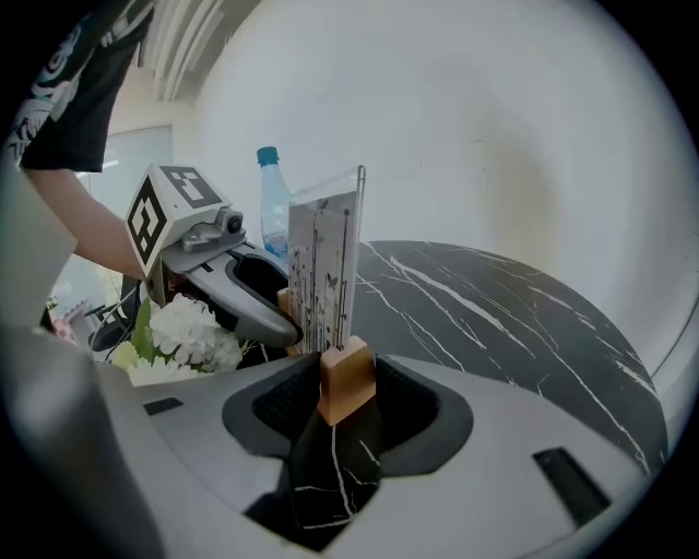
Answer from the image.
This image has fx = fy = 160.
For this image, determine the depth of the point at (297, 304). Roughly 13.2 centimeters.
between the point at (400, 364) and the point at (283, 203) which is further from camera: The point at (283, 203) lies farther out.
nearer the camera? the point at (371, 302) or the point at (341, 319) The point at (341, 319) is the nearer one.
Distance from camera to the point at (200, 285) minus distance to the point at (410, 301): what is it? Close to -11.6 centimeters.
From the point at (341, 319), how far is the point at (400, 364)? roughly 4.4 centimeters
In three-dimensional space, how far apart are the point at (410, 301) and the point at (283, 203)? Best guess: 22.5 centimeters.
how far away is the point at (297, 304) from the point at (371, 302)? About 11.5 centimeters.
